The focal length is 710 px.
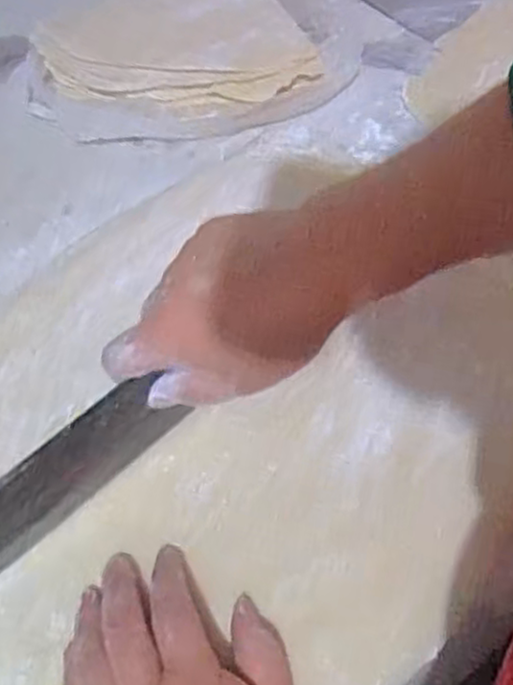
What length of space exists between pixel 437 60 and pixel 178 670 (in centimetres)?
49.3

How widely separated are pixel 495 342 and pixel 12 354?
0.299 meters

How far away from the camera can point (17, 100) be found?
1.904 ft

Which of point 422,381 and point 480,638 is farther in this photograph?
point 422,381

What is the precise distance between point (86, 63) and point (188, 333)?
370 mm

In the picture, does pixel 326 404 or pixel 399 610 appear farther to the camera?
pixel 326 404

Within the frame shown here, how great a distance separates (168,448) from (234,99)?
0.286 meters

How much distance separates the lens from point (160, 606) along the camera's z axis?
1.176ft

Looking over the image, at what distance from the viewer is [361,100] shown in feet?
1.873

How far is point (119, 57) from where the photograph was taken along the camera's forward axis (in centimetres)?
55.9

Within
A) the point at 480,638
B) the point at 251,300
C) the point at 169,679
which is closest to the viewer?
the point at 251,300

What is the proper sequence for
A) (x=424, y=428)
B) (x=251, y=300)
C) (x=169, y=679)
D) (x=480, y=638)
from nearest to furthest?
(x=251, y=300) → (x=169, y=679) → (x=480, y=638) → (x=424, y=428)

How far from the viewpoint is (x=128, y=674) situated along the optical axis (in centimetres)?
33.3

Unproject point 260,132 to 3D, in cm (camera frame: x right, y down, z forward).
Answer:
(0.3, -16.5, 54.3)

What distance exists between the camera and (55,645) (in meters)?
0.376

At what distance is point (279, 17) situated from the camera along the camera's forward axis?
564 millimetres

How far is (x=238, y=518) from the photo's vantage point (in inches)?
15.89

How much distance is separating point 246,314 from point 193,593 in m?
0.155

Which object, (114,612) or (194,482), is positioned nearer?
(114,612)

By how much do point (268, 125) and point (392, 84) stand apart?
0.394ft

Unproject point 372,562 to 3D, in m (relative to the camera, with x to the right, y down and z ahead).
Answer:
(0.059, 0.109, 0.389)

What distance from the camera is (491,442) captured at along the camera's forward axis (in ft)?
1.347

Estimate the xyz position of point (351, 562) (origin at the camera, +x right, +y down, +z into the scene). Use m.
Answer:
(0.048, 0.109, 0.390)
